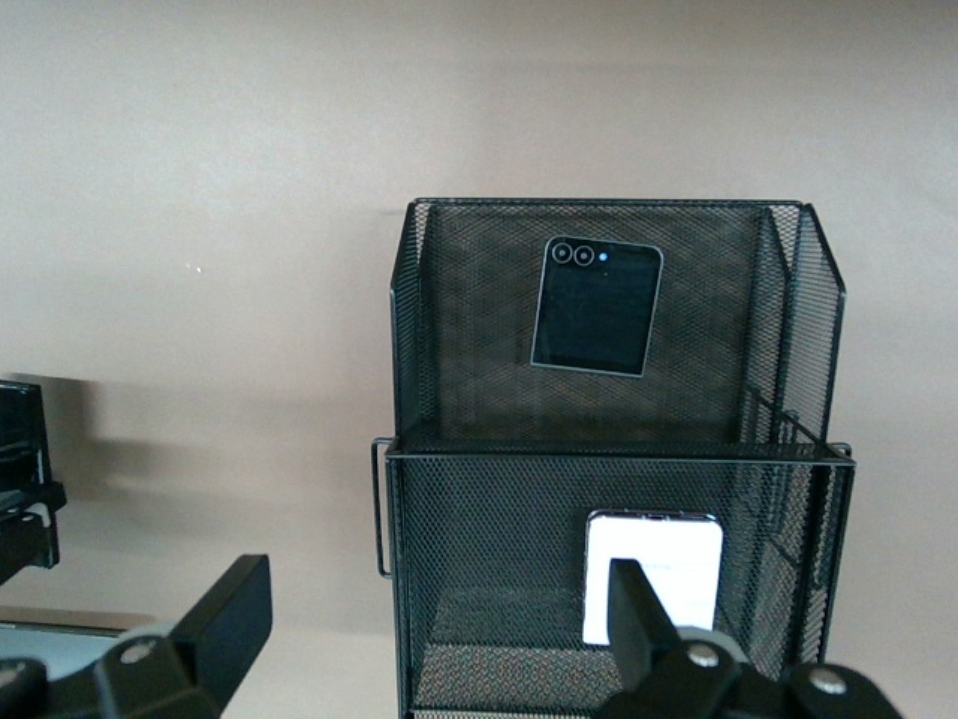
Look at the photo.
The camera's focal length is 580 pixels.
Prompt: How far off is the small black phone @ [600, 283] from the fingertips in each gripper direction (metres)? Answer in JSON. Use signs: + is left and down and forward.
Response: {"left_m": -0.085, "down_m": -0.085, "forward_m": 0.200}

